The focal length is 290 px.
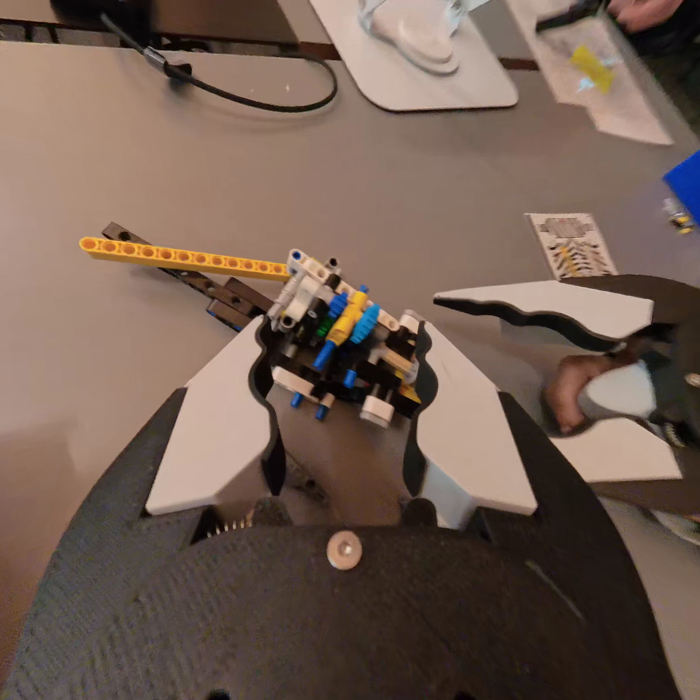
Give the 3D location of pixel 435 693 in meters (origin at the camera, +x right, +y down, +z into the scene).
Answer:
(0.011, 0.043, 0.037)

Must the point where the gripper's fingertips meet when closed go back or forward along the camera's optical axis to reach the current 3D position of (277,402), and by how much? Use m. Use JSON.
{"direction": "forward", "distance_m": 0.020}

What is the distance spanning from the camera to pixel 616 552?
0.05 m

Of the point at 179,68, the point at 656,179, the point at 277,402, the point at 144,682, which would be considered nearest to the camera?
the point at 144,682

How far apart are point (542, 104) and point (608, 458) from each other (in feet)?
1.52

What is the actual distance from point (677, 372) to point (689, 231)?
1.461 feet

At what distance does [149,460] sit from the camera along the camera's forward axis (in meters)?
0.07

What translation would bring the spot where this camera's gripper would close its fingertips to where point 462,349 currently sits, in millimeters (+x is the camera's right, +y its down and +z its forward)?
(87, 14, 74)

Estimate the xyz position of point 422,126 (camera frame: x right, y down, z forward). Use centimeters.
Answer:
(7.1, -22.0, 28.9)

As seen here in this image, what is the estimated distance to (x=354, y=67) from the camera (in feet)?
0.90

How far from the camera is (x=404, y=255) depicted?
9.26 inches

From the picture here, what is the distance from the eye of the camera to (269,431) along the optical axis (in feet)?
0.25

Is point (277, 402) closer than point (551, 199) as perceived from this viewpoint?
Yes

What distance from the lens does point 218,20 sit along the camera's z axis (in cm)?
24.4

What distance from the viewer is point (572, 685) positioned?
3.8 centimetres

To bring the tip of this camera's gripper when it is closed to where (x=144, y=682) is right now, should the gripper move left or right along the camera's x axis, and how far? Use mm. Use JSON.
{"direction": "left", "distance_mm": 26}

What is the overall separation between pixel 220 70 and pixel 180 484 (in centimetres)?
30.4

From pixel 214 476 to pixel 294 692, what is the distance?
1.57 inches

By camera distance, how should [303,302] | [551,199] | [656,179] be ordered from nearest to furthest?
[303,302] → [551,199] → [656,179]

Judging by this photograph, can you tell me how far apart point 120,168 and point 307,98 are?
162 mm

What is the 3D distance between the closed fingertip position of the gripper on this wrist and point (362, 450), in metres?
0.08

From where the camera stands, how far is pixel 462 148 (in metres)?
0.30

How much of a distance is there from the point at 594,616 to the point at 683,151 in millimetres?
762

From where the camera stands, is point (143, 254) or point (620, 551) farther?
point (143, 254)

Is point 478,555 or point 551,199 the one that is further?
point 551,199

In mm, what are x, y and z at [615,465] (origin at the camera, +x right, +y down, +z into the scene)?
(113, 50, 126)

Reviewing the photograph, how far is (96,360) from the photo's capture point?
0.15 m
